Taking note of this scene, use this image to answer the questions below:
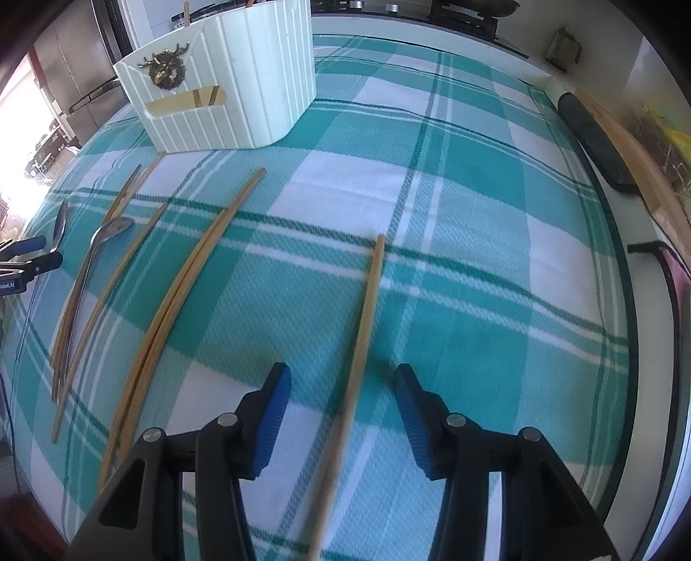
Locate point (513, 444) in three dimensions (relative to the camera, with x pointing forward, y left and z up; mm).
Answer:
(63, -56, -48)

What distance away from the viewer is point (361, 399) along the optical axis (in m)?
0.12

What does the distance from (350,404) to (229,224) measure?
13.2cm

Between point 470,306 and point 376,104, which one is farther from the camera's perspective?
point 376,104

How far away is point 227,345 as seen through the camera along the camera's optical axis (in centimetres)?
12.9

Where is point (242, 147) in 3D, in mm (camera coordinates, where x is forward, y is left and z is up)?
(186, 83, 127)

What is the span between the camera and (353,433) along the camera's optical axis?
112 millimetres

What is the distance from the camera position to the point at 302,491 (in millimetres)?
101

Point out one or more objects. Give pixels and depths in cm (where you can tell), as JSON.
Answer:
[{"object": "single wooden chopstick", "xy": [363, 341], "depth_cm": 12.9}, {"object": "cream ribbed utensil box", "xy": [225, 82]}]

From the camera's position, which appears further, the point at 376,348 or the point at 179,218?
the point at 179,218

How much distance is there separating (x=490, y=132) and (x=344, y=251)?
0.22 meters

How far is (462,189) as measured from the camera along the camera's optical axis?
0.548ft

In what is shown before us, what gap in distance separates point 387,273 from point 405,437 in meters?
0.09

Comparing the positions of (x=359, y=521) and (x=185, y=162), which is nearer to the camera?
(x=359, y=521)

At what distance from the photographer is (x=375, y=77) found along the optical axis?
0.811 feet

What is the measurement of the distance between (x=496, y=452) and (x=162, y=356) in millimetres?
165

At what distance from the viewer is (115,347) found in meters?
0.12

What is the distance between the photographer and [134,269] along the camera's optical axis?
14.7 centimetres
